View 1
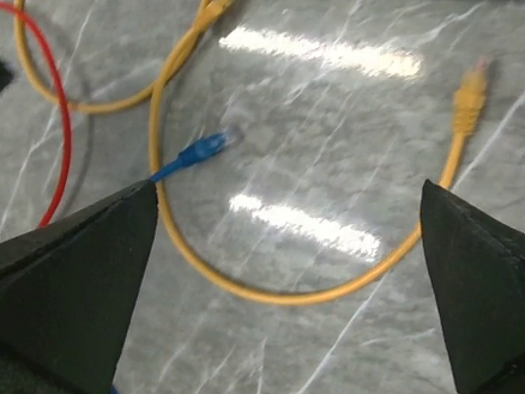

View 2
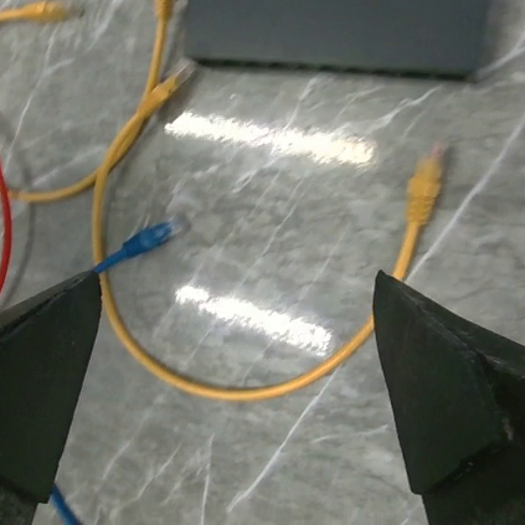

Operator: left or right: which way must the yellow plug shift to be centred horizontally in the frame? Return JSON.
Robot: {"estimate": "left"}
